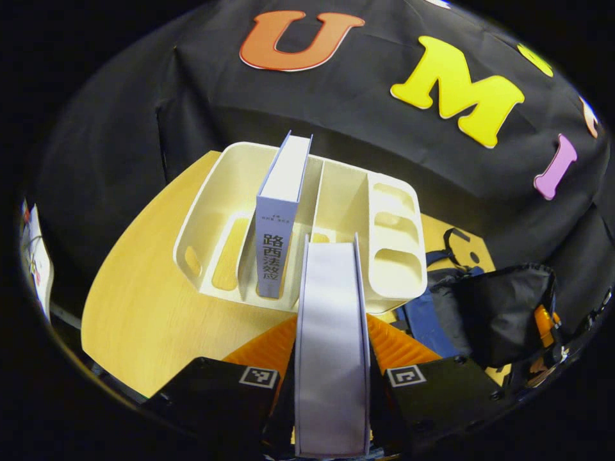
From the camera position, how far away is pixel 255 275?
335 mm

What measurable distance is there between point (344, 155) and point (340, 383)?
21.15 inches

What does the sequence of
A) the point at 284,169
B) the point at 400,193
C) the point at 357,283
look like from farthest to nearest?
the point at 400,193, the point at 284,169, the point at 357,283

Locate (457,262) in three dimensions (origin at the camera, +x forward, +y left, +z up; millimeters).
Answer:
(476, -444, -107)

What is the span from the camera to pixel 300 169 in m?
0.188

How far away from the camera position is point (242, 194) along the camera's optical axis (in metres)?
0.374

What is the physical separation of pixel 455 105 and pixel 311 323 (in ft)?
1.897

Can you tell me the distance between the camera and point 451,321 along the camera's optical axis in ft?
1.054

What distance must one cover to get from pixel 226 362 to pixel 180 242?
0.633 feet

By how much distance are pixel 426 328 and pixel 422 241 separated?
0.684 feet

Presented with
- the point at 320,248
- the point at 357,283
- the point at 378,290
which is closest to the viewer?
the point at 357,283

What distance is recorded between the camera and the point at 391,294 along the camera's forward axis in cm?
22.9

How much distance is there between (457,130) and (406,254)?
0.417 m

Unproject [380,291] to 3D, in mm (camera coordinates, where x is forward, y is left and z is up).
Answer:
(228, -88, -86)

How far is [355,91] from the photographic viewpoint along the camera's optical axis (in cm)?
36.1

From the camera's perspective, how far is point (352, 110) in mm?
402

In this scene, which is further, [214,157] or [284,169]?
[214,157]

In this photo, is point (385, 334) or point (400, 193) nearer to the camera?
point (385, 334)

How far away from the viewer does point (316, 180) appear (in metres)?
0.343

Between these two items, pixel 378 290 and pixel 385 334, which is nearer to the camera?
pixel 385 334

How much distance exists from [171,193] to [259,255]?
1.324 feet

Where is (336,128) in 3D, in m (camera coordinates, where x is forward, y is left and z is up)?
(0.446, -0.064, 0.292)

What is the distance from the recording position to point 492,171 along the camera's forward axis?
391 mm
